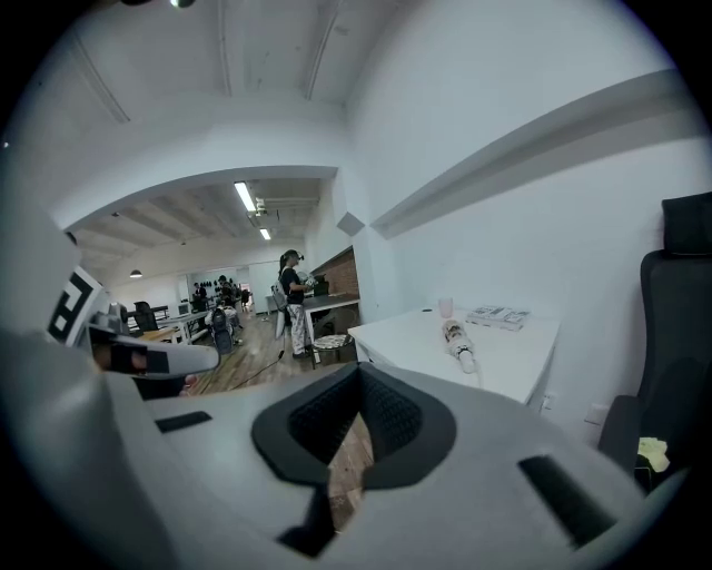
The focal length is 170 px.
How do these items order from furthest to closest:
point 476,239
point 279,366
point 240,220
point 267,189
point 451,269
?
point 240,220, point 267,189, point 279,366, point 451,269, point 476,239

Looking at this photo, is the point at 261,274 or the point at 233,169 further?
the point at 261,274

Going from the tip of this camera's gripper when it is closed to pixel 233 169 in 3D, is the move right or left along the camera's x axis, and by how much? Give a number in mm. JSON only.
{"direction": "left", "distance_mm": 1096}

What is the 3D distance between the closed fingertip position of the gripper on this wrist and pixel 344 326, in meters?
1.80

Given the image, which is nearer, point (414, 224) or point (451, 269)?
point (451, 269)

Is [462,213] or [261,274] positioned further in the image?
[261,274]

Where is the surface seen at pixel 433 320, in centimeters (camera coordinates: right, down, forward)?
(41.0, 20.0, 82.6)

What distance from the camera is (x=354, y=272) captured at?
2.53m

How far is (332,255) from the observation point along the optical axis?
10.034 feet

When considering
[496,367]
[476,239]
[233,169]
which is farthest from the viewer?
[233,169]

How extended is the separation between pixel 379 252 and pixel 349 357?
1425 millimetres

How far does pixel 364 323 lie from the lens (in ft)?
6.00

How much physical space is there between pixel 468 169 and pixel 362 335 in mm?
958

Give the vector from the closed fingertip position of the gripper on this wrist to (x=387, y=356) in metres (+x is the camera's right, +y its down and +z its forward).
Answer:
(0.113, 0.196, 0.419)

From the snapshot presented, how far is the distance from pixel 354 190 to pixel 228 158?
1.22m

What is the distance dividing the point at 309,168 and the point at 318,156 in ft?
0.50

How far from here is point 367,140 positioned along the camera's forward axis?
1.19 metres

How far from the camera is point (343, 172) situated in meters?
1.40

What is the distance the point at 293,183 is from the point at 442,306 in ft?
11.62

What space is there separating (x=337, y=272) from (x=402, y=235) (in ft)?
7.29

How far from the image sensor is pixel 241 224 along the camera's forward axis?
460.7 centimetres

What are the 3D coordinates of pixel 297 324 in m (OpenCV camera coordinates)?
(-0.802, 0.579, 2.186)

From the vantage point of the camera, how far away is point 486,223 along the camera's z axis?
659mm

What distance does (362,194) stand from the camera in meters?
1.44

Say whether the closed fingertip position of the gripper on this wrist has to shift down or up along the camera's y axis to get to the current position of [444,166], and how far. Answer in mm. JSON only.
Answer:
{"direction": "up", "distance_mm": 605}

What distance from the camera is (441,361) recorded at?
43.8cm

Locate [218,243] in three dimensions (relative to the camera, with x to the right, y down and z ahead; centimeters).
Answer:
(-439.6, -125.6, 438.6)
